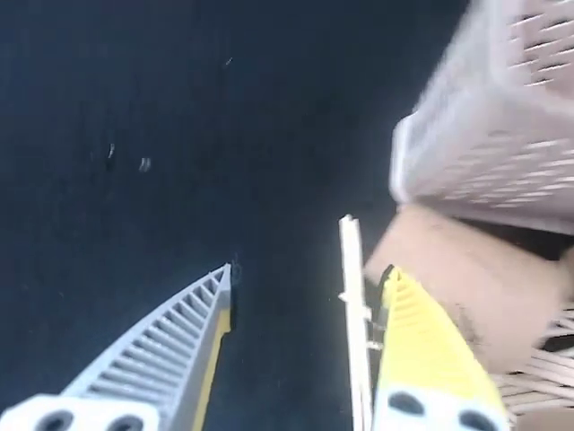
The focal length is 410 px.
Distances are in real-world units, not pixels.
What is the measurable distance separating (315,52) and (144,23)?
139mm

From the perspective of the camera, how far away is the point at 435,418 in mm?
72

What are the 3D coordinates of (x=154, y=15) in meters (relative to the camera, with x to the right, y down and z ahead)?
(-0.097, -0.155, 0.327)

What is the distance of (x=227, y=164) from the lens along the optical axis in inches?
11.73

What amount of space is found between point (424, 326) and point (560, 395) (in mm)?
228

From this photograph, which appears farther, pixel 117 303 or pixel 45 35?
pixel 45 35

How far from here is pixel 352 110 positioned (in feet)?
0.978

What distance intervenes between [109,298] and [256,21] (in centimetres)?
23.2

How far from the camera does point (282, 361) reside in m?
0.271

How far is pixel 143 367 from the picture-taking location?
0.084 meters

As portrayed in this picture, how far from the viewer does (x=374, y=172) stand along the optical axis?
289 millimetres

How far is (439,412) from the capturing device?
0.238 ft

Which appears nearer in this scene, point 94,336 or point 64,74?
point 94,336

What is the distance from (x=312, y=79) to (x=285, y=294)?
6.26 inches

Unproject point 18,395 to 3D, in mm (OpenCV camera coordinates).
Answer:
(-180, 129, 284)

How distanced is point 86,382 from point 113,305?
223 millimetres

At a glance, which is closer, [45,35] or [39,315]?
[39,315]

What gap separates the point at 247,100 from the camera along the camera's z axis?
1.005 ft

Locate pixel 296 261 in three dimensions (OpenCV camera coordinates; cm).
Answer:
(1.4, 3.6, 28.1)

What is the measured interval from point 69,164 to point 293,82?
180mm

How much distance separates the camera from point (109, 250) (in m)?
0.293
